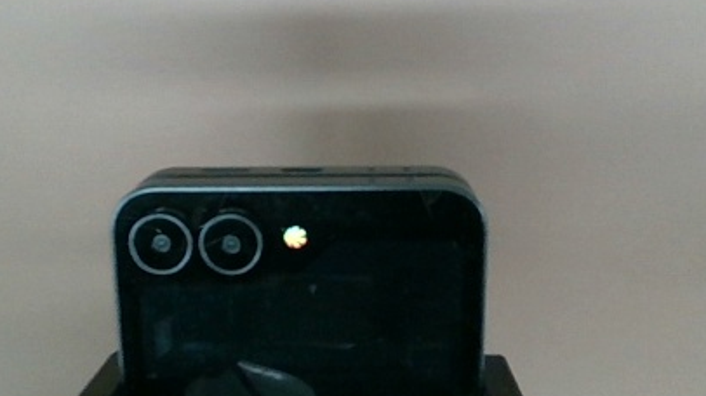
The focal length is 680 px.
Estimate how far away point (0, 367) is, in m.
0.331
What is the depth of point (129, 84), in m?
0.293
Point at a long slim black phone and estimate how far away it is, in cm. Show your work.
Pixel: (303, 303)
Edges: (122, 350), (482, 350)
Apparent size = 482 - 122 = 360 px
True size ≈ 7.2 cm
Distance from the camera = focal length · true size / apparent size = 680 · 7.2 / 360 = 13.6 cm
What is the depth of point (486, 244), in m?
0.132
